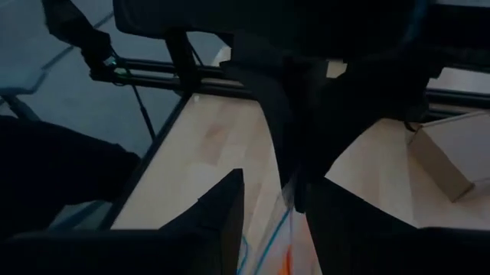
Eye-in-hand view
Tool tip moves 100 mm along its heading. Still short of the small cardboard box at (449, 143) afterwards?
yes
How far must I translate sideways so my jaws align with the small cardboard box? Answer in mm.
273 to the right
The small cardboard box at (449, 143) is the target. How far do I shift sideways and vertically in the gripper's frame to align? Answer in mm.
273 to the right and 73 down
